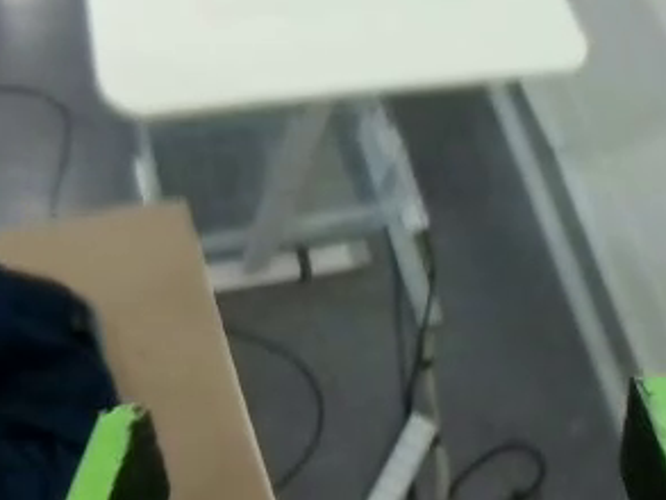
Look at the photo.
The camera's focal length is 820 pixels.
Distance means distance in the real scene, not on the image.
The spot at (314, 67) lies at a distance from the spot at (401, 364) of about 0.9 metres.
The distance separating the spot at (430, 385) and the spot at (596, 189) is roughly 0.6 metres.
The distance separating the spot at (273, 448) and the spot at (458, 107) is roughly 0.9 metres.
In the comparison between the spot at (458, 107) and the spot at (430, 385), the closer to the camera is the spot at (430, 385).
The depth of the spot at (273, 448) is 1.6 metres.
